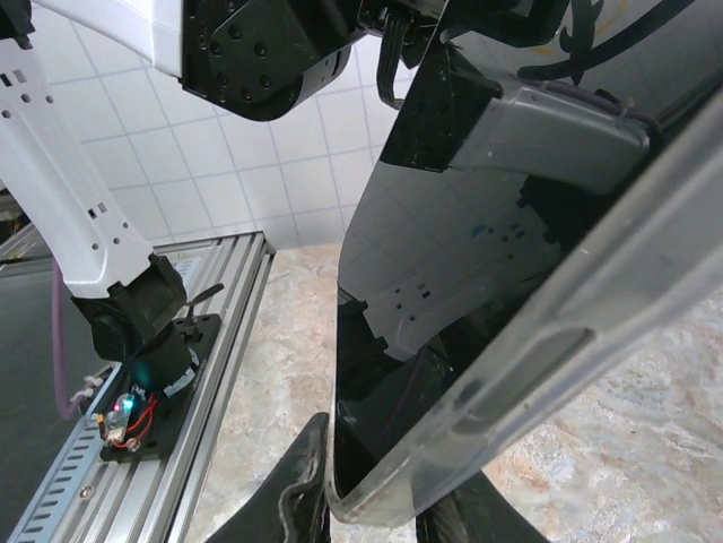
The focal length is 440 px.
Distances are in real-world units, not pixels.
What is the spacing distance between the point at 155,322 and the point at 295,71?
308mm

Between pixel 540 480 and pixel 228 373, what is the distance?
32.8 cm

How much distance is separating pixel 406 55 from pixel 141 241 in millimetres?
331

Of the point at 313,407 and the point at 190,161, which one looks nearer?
the point at 313,407

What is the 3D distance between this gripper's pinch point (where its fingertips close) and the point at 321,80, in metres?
0.179

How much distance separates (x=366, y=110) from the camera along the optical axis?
2.069 feet

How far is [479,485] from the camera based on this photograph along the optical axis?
0.208ft

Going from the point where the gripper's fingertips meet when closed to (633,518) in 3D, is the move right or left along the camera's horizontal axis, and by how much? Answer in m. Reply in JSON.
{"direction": "right", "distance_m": 0.186}

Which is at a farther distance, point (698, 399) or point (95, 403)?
point (95, 403)

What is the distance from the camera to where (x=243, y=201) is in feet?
2.336

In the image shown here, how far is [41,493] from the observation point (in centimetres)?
40.0

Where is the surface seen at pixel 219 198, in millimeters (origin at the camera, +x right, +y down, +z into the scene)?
(-235, -118, 709)

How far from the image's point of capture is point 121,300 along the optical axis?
380 millimetres

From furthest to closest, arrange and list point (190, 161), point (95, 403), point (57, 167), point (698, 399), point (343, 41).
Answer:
point (190, 161), point (95, 403), point (698, 399), point (57, 167), point (343, 41)

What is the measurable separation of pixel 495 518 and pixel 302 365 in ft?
1.444

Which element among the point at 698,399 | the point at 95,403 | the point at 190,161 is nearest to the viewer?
the point at 698,399

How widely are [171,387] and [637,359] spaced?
46.5 cm

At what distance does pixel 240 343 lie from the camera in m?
0.531

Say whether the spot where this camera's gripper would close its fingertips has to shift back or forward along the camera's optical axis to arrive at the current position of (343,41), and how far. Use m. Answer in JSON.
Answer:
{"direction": "forward", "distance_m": 0.110}

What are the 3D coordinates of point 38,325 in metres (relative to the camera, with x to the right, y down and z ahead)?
(-0.467, 0.076, 0.624)

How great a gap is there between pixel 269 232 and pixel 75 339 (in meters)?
0.319

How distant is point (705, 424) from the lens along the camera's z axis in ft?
1.165

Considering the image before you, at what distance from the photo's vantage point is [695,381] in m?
0.388

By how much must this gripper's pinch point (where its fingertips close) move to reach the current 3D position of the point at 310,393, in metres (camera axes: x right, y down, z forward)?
(-0.058, 0.087, 0.353)

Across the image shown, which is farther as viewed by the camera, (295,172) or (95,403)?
(295,172)

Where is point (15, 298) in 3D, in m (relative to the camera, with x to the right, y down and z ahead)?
(-0.560, 0.041, 0.698)

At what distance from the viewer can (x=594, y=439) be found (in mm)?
360
